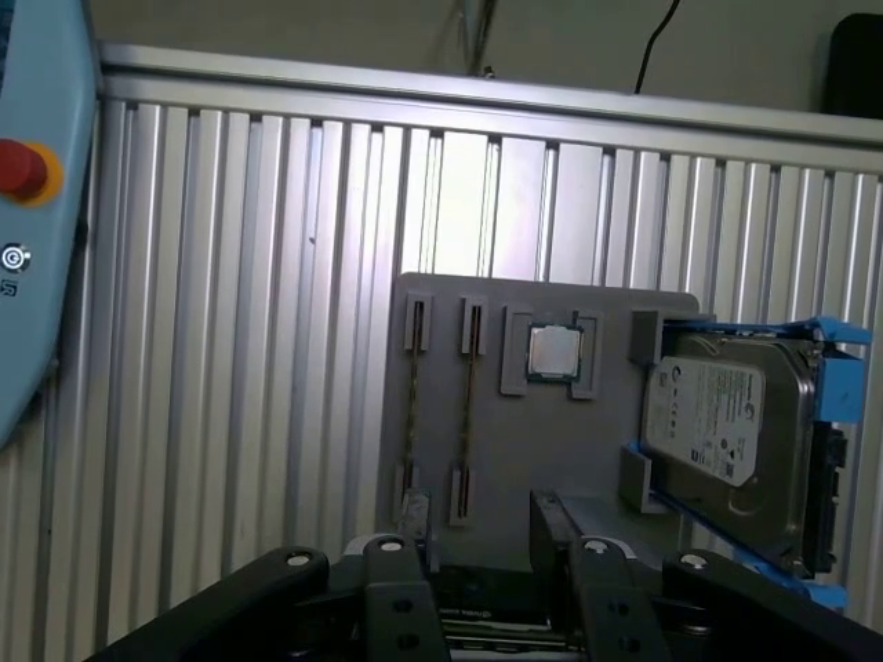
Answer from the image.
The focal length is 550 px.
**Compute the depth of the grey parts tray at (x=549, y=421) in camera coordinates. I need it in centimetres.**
36.6

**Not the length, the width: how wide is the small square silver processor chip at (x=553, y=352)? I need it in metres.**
0.034

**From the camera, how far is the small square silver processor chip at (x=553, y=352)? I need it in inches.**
13.9

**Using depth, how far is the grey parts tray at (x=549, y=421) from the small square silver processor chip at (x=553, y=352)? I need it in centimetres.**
4.8

